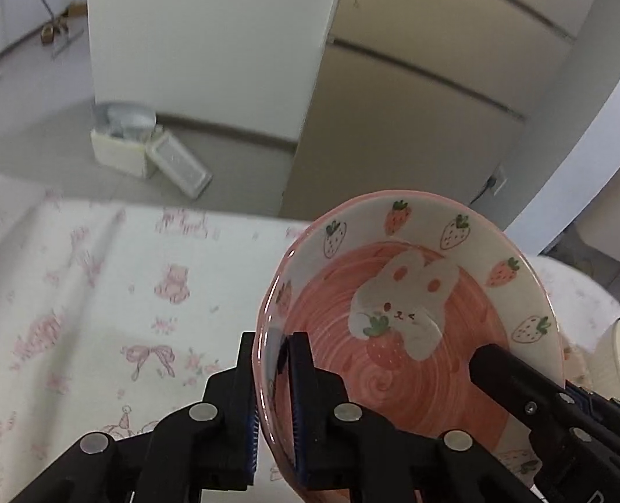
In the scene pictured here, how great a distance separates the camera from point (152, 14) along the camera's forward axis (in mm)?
999

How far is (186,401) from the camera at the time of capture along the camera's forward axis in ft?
0.639

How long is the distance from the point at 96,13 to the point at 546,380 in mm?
1571

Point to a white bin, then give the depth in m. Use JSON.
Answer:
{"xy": [127, 137], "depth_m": 1.086}

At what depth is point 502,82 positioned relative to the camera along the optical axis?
645 millimetres

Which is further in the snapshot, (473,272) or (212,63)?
(212,63)

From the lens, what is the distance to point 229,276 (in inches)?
10.04

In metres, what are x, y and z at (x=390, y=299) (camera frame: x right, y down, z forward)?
(0.035, 0.021, 0.153)

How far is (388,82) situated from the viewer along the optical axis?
0.695m

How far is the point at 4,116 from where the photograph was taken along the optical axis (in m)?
1.193

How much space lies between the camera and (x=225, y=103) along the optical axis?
1322 mm

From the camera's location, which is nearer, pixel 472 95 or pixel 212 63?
pixel 472 95

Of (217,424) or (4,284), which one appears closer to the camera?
(217,424)

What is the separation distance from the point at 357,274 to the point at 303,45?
1.208 meters

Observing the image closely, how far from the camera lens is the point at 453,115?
732 millimetres

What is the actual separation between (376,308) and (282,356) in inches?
2.22

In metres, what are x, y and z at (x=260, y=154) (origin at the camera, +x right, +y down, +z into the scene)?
(-0.200, -0.402, 1.434)

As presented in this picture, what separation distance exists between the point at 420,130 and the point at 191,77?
0.935 metres
